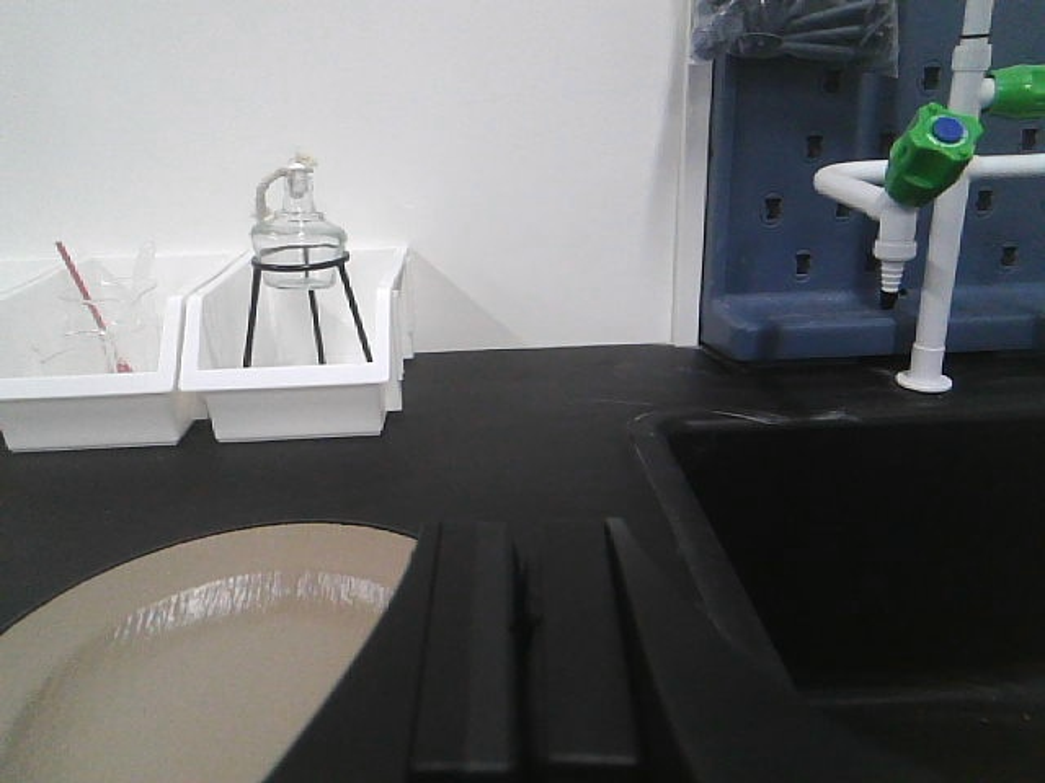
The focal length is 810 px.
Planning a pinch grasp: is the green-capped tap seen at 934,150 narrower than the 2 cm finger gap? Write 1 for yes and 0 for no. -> 0
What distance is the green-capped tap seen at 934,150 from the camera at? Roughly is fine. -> About 0.45 m
